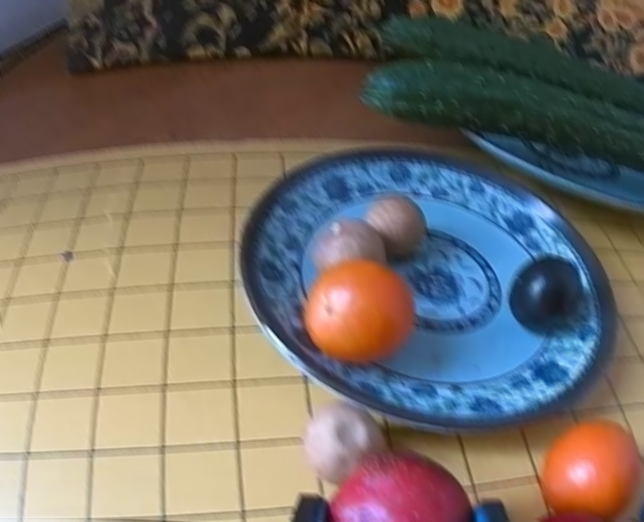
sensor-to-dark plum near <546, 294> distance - 17.9 cm
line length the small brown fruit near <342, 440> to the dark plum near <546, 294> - 9.5 cm
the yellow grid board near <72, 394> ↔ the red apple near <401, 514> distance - 11.9 cm
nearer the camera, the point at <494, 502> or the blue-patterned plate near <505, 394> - the point at <494, 502>
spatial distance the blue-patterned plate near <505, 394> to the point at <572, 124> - 15.1 cm
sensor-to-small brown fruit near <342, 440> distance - 13.5 cm
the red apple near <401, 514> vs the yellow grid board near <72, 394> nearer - the red apple
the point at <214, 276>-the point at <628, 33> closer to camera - the point at <214, 276>
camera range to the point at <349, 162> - 24.3 cm
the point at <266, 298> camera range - 18.2 cm
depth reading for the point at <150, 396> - 16.3 cm
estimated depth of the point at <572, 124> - 23.9 cm
